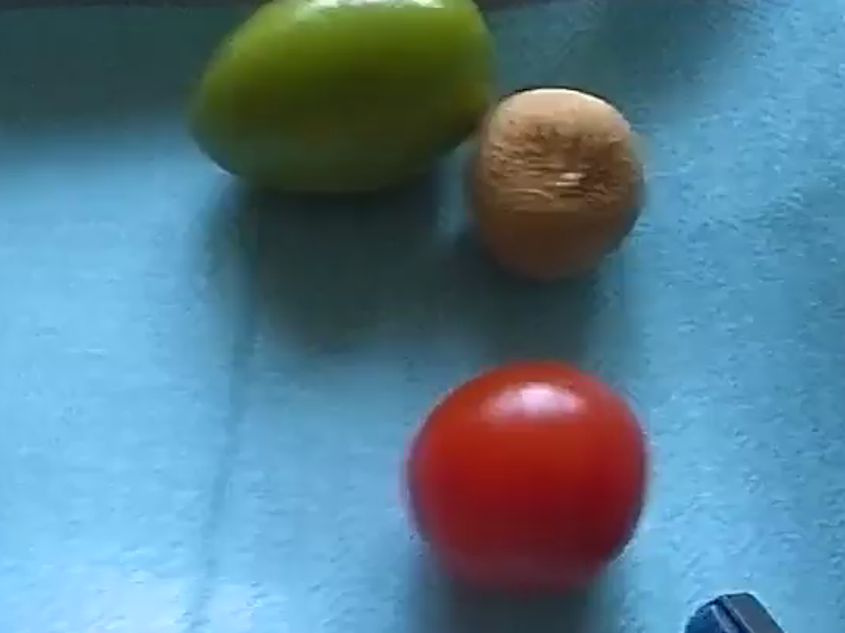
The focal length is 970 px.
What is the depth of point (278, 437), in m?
0.124
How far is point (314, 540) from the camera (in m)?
0.117
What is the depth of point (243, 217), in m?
0.140
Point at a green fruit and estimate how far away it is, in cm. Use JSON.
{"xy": [351, 78], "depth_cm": 12.1}
